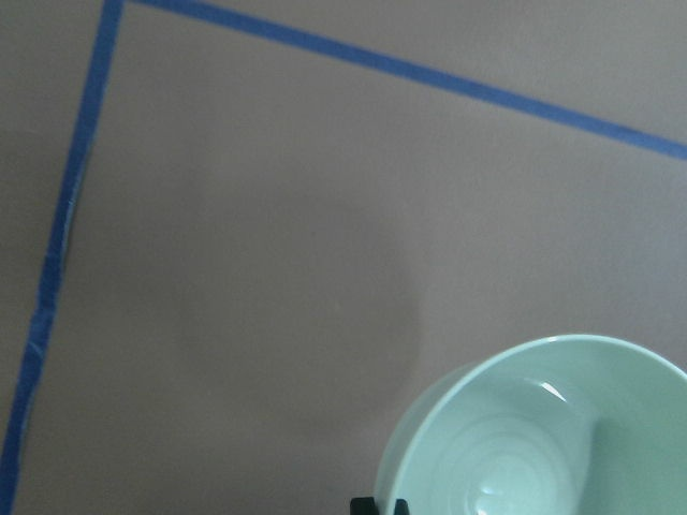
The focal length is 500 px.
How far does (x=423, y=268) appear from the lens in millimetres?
282

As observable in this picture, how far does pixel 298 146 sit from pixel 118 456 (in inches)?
7.18

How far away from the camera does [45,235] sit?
9.57 inches

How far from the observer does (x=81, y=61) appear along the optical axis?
0.249m

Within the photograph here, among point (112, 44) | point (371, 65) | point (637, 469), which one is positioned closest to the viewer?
point (637, 469)

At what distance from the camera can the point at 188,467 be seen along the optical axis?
0.252 meters

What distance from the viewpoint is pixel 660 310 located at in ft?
1.025

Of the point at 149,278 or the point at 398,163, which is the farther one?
the point at 398,163

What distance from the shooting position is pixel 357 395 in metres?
0.272

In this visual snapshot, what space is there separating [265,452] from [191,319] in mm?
79

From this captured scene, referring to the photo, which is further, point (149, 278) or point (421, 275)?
point (421, 275)

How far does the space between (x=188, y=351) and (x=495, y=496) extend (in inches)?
6.27

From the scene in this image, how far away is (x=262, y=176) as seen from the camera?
266 mm

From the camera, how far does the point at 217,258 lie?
25.9cm

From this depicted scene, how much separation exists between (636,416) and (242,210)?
203 millimetres

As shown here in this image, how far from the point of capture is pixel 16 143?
0.242 metres

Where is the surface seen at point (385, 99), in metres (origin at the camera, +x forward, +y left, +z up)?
(0.281, -0.024, 0.091)

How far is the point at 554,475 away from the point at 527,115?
20.0 centimetres

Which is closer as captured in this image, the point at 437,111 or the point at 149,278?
the point at 149,278

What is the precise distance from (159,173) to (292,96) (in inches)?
3.20

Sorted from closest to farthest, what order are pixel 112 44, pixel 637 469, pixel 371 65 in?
pixel 637 469 → pixel 112 44 → pixel 371 65

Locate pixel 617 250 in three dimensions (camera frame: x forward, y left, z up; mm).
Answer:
(308, -169, 6)

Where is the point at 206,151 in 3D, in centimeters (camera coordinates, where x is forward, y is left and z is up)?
(26.0, 7.2, 5.7)
